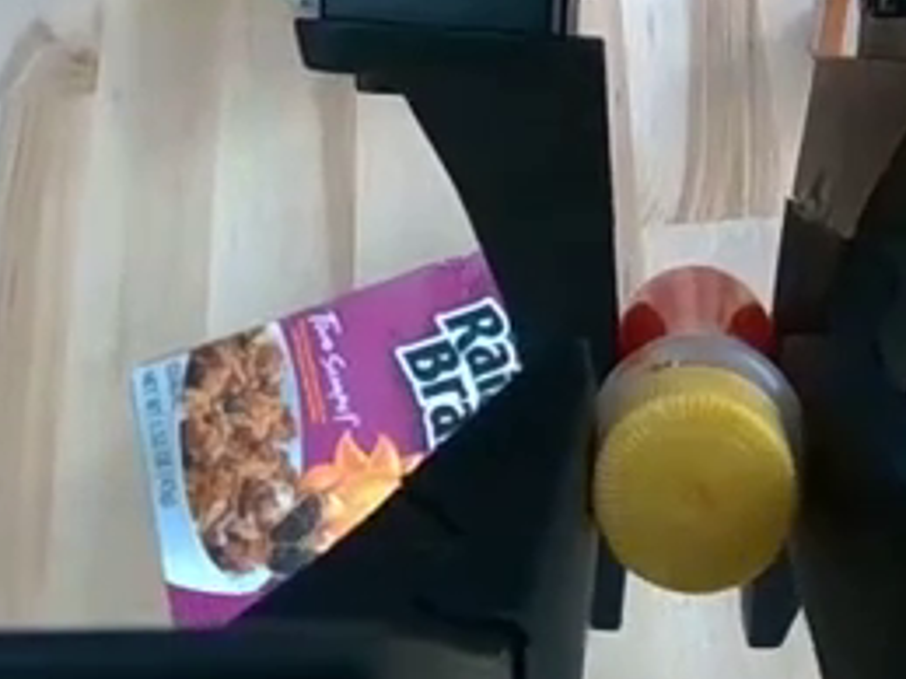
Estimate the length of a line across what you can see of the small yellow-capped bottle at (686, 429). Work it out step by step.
Physical span ~ 1.5 cm
Opposite edges: (598, 426), (794, 434)
Span in pixels = sqrt((794 - 598)**2 + (434 - 426)**2) = 196 px
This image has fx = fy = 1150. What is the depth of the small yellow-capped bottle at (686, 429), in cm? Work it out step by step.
Distance from the camera = focal length * physical span / span in pixels = 1150 * 1.5 / 196 = 8.8 cm
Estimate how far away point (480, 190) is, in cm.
11.6
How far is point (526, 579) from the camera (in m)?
0.064
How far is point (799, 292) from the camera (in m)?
0.137
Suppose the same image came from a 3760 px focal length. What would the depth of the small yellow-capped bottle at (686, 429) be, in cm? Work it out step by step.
Distance from the camera = focal length * physical span / span in pixels = 3760 * 1.5 / 196 = 28.8 cm
